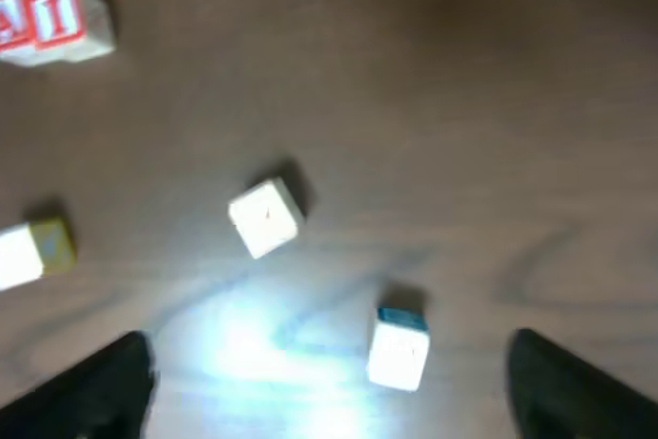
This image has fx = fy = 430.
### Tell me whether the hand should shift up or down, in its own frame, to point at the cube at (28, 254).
down

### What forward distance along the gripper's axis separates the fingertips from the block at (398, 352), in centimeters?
10.8 cm

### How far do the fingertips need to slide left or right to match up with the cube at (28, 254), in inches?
left 6.9 in

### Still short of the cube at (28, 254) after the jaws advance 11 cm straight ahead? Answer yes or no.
yes

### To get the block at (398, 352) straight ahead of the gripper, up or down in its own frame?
down

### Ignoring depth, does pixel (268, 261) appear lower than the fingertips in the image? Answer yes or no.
no

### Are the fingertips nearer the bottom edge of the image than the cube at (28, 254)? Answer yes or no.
yes

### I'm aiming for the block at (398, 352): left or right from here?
right

